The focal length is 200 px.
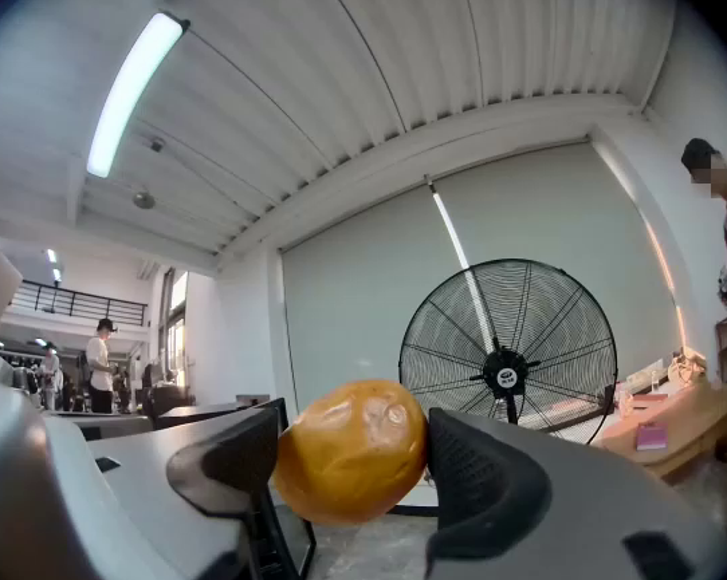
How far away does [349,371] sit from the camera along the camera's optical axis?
5.653ft

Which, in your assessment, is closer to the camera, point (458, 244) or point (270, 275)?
point (458, 244)

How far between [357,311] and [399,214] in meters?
0.98

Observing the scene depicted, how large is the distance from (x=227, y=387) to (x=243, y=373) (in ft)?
1.57

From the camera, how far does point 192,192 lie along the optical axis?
1622 mm

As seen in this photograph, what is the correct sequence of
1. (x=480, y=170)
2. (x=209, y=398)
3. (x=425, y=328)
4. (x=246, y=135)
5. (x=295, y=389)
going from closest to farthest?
(x=425, y=328), (x=246, y=135), (x=480, y=170), (x=295, y=389), (x=209, y=398)

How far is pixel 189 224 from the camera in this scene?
198.1cm

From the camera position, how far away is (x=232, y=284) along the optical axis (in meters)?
2.47

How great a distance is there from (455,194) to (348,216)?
1079mm

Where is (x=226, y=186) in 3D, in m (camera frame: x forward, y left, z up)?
(1.736, 1.379, 1.089)

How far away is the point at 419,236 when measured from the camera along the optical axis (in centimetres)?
173.7

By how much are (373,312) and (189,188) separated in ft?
7.28

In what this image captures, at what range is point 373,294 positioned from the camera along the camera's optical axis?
179.8 cm

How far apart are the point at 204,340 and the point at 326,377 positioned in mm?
2266

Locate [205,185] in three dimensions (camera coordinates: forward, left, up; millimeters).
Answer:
(1628, 1556, 1094)

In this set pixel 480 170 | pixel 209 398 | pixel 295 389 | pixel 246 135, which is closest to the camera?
pixel 246 135

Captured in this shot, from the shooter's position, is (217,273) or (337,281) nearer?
(337,281)

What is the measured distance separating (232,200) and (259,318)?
135.0 centimetres

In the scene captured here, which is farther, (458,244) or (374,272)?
(374,272)

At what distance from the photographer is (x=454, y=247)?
1.59 metres

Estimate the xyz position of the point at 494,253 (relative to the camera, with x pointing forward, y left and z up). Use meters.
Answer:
(1.421, -0.993, 0.288)

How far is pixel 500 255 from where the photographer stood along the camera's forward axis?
4.585 ft

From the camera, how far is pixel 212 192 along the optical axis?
172.9cm
